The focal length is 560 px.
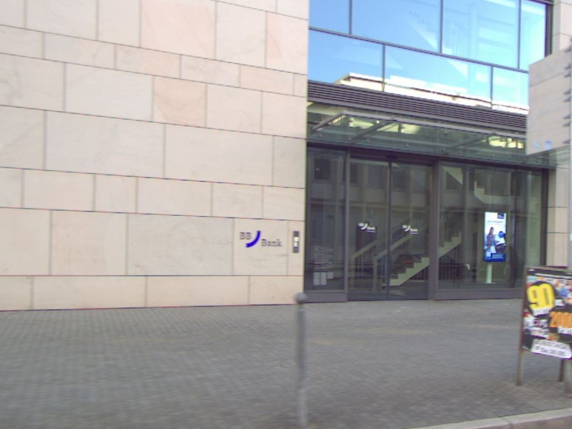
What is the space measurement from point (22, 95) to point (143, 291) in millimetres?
3831

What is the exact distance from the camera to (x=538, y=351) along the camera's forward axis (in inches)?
258

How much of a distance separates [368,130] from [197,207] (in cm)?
411

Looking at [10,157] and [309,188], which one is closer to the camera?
[10,157]

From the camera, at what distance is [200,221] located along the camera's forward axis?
1113cm

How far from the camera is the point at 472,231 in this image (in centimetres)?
3870

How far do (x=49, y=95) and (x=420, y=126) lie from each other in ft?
26.5

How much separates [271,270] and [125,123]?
3.88m

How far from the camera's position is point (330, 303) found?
10194mm

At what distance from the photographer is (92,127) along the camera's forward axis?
34.6ft

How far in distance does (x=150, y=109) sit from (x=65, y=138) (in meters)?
1.55

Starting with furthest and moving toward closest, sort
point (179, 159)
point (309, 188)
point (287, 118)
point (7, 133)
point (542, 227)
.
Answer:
1. point (309, 188)
2. point (542, 227)
3. point (287, 118)
4. point (179, 159)
5. point (7, 133)

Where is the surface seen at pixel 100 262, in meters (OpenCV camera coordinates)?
(-3.35, 0.85, 10.50)

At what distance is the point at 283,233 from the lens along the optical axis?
38.5ft

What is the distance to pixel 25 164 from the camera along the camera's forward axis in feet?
33.3

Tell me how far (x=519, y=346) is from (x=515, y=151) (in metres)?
8.21

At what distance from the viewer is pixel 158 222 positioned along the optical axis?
428 inches

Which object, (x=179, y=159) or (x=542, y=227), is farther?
(x=542, y=227)

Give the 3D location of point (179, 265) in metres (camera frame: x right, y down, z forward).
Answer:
(-2.03, 0.95, 10.99)

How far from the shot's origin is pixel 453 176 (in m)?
37.8

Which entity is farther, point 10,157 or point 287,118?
point 287,118

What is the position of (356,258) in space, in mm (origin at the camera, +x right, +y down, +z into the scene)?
(4489, 2697, 35087)

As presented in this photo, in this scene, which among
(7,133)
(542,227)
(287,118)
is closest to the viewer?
(7,133)
